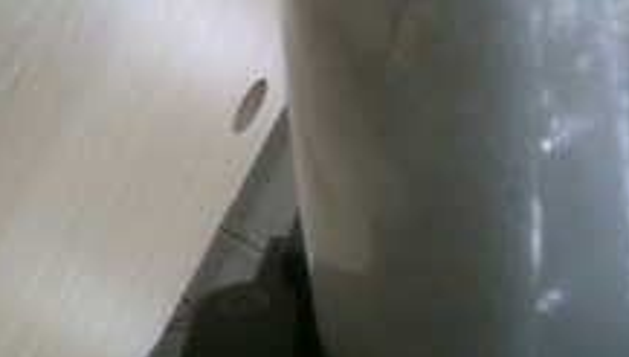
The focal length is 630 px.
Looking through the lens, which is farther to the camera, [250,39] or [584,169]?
[250,39]

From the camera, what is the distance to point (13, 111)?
26.8cm

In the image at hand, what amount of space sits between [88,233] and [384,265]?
1.137 ft

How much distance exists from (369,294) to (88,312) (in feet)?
1.35

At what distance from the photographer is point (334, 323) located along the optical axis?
0.233 ft

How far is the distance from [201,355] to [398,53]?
37mm

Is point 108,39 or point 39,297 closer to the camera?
point 108,39

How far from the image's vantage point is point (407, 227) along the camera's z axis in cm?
6.2

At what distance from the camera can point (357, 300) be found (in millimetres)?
68

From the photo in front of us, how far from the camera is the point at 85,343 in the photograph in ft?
1.53

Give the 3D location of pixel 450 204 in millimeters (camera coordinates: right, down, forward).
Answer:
(13, 3, 60)

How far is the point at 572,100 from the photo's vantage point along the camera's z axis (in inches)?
2.26

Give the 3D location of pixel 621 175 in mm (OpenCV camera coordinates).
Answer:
(31, 0, 59)

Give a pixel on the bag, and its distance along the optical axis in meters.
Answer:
(465,103), 0.057 meters

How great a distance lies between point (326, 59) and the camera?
0.06 meters

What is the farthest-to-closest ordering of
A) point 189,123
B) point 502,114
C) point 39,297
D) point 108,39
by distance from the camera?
point 189,123
point 39,297
point 108,39
point 502,114

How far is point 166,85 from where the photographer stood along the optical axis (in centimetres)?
37.3

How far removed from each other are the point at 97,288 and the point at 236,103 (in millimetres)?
162
